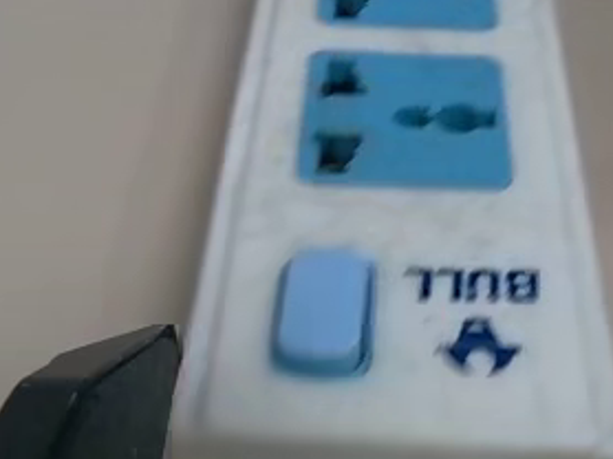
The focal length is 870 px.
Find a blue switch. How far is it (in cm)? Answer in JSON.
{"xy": [323, 332], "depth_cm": 11.2}
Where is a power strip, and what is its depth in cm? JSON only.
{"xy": [400, 332], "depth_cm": 11.7}
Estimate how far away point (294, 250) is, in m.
0.125
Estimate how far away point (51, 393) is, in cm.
7.5
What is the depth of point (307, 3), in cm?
16.6
